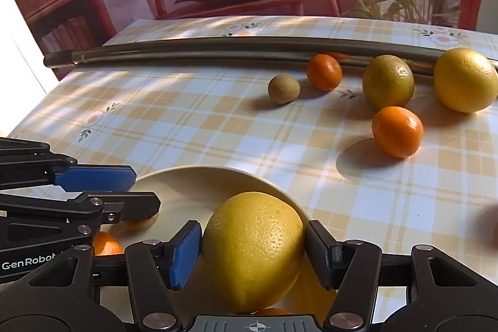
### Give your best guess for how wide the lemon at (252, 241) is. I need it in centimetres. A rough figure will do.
I'd put it at 4 cm.

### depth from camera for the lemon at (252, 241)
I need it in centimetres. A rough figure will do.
Close to 12 cm.

